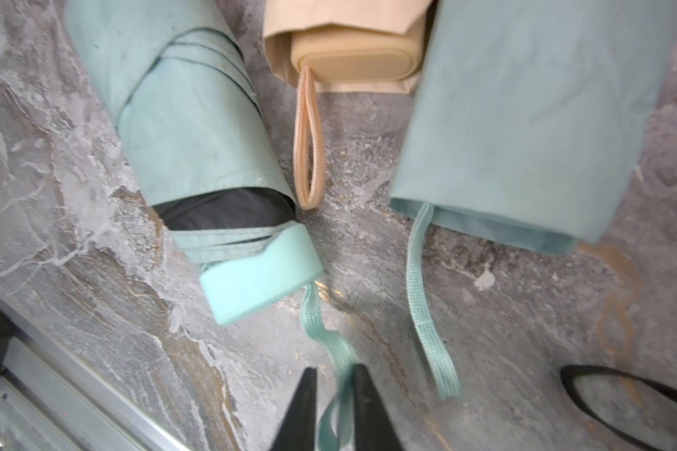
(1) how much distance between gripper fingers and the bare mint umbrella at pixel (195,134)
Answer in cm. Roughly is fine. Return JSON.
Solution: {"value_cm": 10}
